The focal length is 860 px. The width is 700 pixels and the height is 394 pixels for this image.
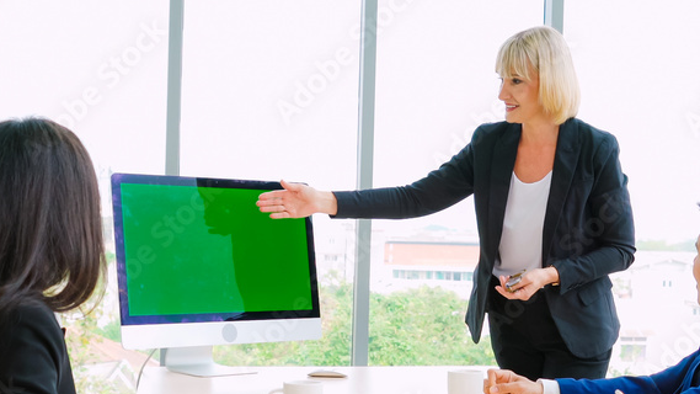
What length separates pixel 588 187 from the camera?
2478 millimetres

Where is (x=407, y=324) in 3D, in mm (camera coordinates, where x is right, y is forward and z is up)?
(264, 3880, -580)

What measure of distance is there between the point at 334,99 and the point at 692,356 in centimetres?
230

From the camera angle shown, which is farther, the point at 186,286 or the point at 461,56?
the point at 461,56

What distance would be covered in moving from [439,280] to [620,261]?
149 cm

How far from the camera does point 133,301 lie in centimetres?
210

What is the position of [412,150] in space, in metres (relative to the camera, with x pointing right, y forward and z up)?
(0.28, 3.87, 0.21)

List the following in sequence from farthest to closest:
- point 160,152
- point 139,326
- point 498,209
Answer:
1. point 160,152
2. point 498,209
3. point 139,326

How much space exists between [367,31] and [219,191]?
1795 millimetres

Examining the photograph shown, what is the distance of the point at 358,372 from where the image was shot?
93.7 inches

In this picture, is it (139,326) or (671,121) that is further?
(671,121)

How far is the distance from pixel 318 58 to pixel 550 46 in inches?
59.0

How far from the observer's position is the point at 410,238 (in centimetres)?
386

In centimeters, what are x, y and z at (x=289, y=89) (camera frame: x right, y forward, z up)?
(-26, 382, 47)

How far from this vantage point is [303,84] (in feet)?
12.6

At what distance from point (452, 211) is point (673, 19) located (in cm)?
140

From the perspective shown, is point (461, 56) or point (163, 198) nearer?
point (163, 198)

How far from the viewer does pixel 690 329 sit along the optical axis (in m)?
3.94

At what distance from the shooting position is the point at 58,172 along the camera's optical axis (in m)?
1.32

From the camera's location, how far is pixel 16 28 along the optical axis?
3850 mm

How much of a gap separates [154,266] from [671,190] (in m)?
2.67

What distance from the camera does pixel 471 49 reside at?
3.90m

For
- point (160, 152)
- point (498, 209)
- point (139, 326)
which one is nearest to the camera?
point (139, 326)
